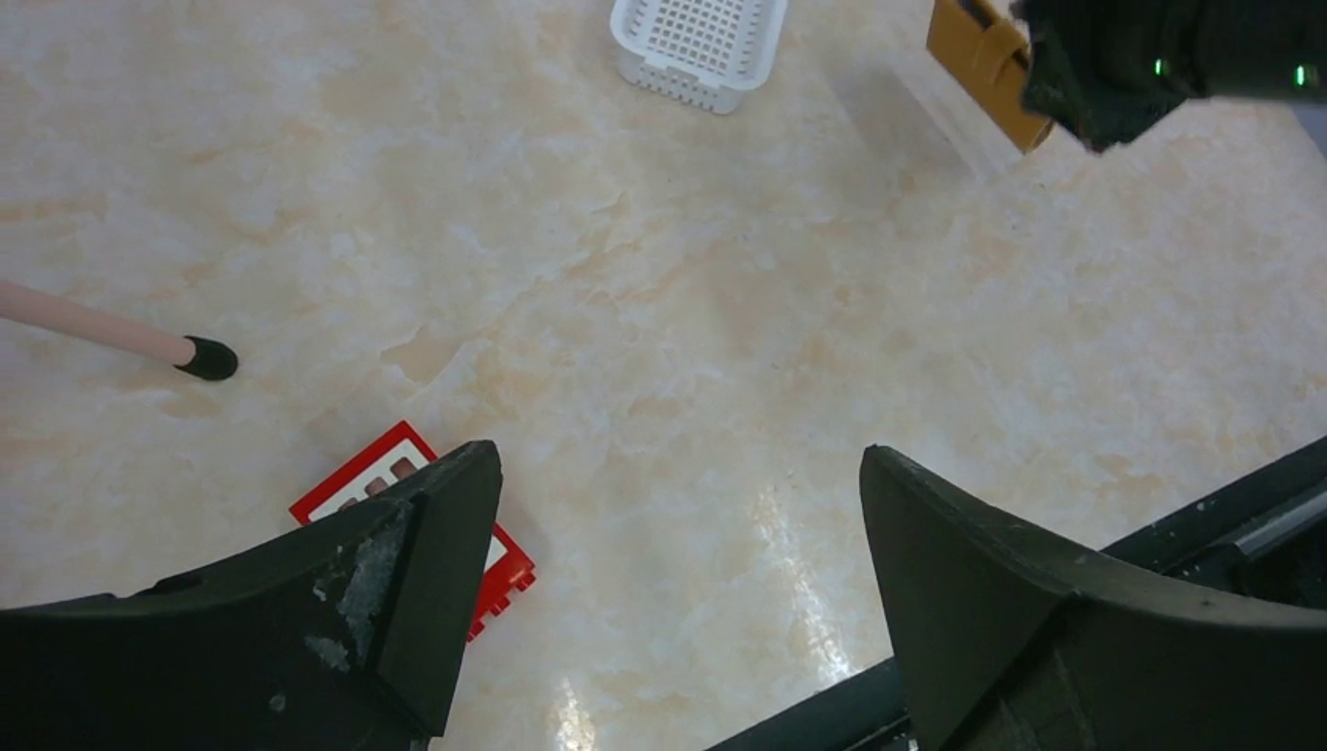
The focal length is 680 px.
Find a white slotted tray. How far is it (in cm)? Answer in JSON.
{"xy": [698, 43], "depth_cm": 47.6}
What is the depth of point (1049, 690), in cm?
7.2
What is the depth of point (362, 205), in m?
0.39
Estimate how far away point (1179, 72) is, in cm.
26.7
